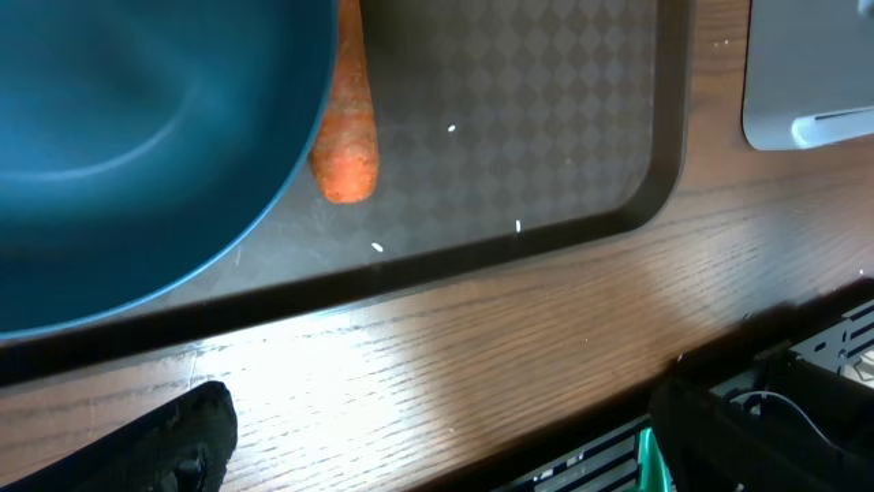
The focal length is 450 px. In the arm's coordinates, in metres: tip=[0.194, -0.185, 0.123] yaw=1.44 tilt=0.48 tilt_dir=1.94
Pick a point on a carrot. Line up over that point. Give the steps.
Carrot: at (344, 149)
Where the gripper would land: (323, 259)
Offset right in the picture ≈ 0.005 m
Offset up in the picture ≈ 0.051 m
Picture right, in the arm's axes = (cos(yaw), sin(yaw)) = (cos(1.44), sin(1.44)) = (0.130, 0.991)
Picture up, in the arm's axes = (-sin(yaw), cos(yaw)) = (-0.991, 0.130)
Move = offset right · picture right + offset up · picture up = 0.005 · (0.130, 0.991) + 0.051 · (-0.991, 0.130) = (-0.050, 0.012) m
New position = tip + move = (0.194, -0.185) + (-0.050, 0.012) = (0.144, -0.173) m
Distance to move = √((-0.050)² + 0.012²) = 0.051 m
Lined up already (within 0.02 m)? 0.051 ≥ 0.02, so no
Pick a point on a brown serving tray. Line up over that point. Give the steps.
Brown serving tray: at (533, 88)
Where the gripper would land: (323, 259)
Offset right in the picture ≈ 0.114 m
Offset up in the picture ≈ 0.084 m
Picture right, in the arm's axes = (cos(yaw), sin(yaw)) = (cos(1.44), sin(1.44)) = (0.130, 0.991)
Picture up, in the arm's axes = (-sin(yaw), cos(yaw)) = (-0.991, 0.130)
Move = offset right · picture right + offset up · picture up = 0.114 · (0.130, 0.991) + 0.084 · (-0.991, 0.130) = (-0.068, 0.124) m
New position = tip + move = (0.194, -0.185) + (-0.068, 0.124) = (0.126, -0.061) m
Distance to move = √((-0.068)² + 0.124²) = 0.141 m
Lined up already (within 0.02 m)? 0.141 ≥ 0.02, so no
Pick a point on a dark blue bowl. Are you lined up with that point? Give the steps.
Dark blue bowl: at (165, 90)
Where the gripper would land: (323, 259)
Offset right in the picture ≈ -0.057 m
Offset up in the picture ≈ 0.074 m
Picture right, in the arm's axes = (cos(yaw), sin(yaw)) = (cos(1.44), sin(1.44)) = (0.130, 0.991)
Picture up, in the arm's axes = (-sin(yaw), cos(yaw)) = (-0.991, 0.130)
Move = offset right · picture right + offset up · picture up = -0.057 · (0.130, 0.991) + 0.074 · (-0.991, 0.130) = (-0.081, -0.047) m
New position = tip + move = (0.194, -0.185) + (-0.081, -0.047) = (0.113, -0.232) m
Distance to move = √((-0.081)² + (-0.047)²) = 0.094 m
Lined up (within 0.02 m)? 0.094 ≥ 0.02, so no
